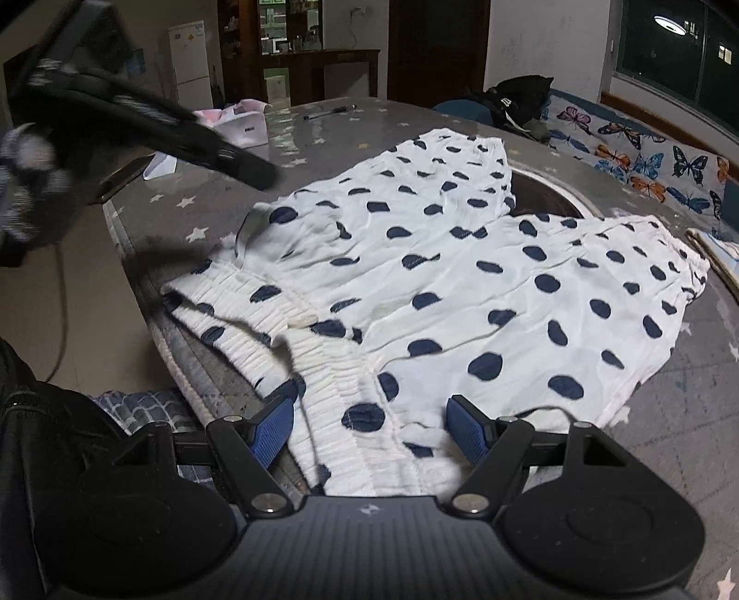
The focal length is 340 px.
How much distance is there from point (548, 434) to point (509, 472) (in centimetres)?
3.5

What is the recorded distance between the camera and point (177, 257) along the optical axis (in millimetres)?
281

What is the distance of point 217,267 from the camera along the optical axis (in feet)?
0.788

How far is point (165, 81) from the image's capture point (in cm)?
309.8

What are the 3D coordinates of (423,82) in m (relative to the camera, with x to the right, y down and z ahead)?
(0.441, -1.903, 2.252)

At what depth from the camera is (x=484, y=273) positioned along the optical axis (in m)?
0.250

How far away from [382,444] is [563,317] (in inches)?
6.45

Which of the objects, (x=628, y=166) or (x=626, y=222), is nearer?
(x=626, y=222)

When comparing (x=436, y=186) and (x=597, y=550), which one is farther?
(x=436, y=186)

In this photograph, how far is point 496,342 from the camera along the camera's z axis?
202mm

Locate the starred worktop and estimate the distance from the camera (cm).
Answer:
(324, 134), 53.3 cm

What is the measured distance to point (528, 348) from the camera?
0.198 meters

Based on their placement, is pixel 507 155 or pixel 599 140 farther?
pixel 599 140

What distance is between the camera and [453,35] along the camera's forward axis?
183.3 centimetres

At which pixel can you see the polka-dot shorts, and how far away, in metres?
[462, 277], 0.245 metres

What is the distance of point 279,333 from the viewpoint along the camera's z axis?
19.3 cm

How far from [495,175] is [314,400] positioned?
1.296ft

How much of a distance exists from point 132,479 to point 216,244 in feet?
0.898

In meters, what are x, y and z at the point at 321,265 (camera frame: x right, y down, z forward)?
(-0.034, -0.040, 0.247)
